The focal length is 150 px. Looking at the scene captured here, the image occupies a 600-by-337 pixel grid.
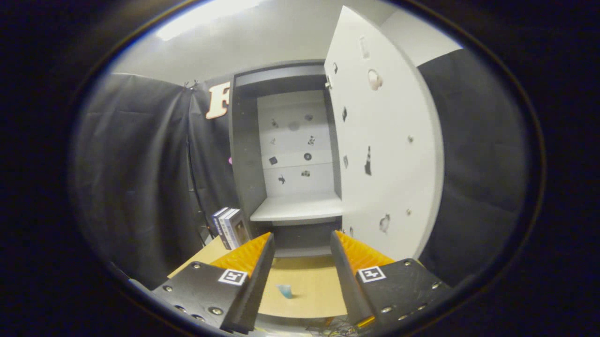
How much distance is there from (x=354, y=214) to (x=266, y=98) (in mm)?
747

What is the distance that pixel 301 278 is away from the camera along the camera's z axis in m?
0.48

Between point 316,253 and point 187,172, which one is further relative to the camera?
point 187,172

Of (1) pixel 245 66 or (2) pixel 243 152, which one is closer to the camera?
(2) pixel 243 152

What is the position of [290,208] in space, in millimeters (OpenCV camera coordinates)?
(-48, 148, 561)

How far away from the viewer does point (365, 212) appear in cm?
30.3

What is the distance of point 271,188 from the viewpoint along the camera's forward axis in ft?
2.51

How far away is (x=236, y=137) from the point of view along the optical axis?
1.489 ft

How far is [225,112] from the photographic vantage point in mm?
839

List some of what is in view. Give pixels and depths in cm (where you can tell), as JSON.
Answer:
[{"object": "grey cabinet", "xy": [244, 150], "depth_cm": 52.1}, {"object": "wooden table", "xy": [314, 281], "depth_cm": 46.1}, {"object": "bare white shelf", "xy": [297, 208], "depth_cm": 55.9}, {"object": "white cabinet door", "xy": [394, 178]}]

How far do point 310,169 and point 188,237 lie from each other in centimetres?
102.7

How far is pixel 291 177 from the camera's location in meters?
0.76

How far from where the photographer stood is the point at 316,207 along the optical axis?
55.8 cm

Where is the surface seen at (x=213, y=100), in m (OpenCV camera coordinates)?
(-0.627, -0.593, 0.822)

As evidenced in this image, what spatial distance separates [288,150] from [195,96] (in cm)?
95.5

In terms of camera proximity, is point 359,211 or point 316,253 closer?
point 359,211

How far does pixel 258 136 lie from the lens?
2.353ft

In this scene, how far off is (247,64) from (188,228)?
1440 mm
